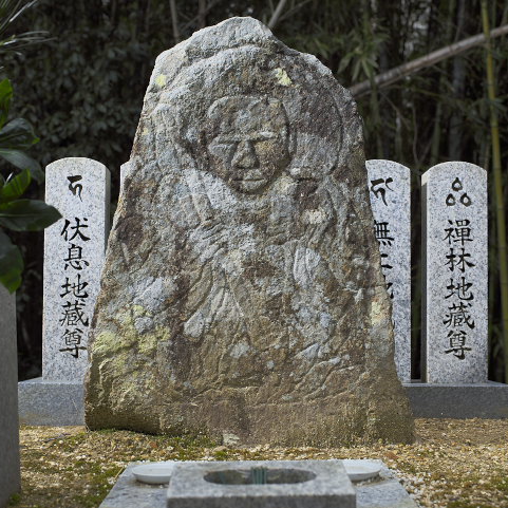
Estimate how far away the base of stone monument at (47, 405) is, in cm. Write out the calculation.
Edges: (18, 402), (84, 402)
True size ~ 37.2 cm
Size in the image = 84 - 18 = 66 px
Focal length ~ 830 px
Depth = focal length * true size / size in the image = 830 * 37.2 / 66 = 467.8 cm
